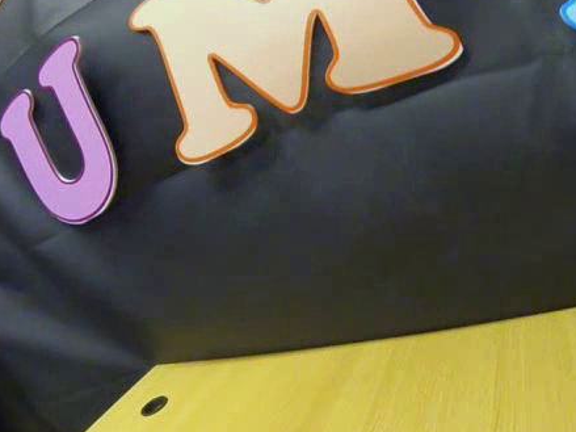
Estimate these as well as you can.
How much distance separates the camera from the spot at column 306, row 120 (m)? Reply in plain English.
The camera is separated from the spot at column 306, row 120 by 0.479 m.

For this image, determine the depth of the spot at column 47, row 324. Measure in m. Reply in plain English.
The depth of the spot at column 47, row 324 is 0.742 m.

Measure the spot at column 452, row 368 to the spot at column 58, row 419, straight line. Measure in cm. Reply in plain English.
Taking depth into account, the spot at column 452, row 368 and the spot at column 58, row 419 are 88.6 cm apart.

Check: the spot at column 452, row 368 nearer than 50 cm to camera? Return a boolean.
True

